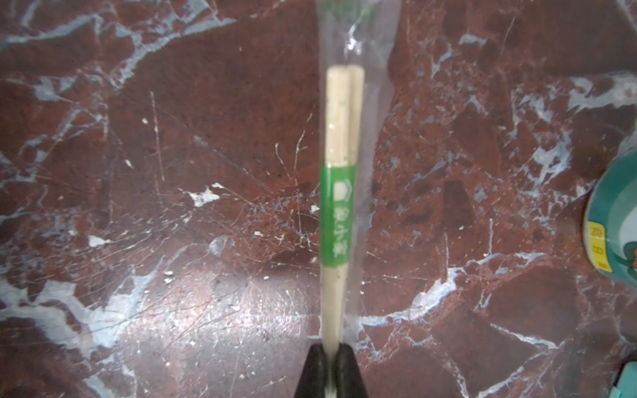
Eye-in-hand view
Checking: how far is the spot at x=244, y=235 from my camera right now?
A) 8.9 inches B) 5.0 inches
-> B
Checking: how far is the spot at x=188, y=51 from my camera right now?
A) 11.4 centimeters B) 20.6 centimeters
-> A
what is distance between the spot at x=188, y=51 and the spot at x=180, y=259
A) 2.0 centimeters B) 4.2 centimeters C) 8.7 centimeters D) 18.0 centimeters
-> C
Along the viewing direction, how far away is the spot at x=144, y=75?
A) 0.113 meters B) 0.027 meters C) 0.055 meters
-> A
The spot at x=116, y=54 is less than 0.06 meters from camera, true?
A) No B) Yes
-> A
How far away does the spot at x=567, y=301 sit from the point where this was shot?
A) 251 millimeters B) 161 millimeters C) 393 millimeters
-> B
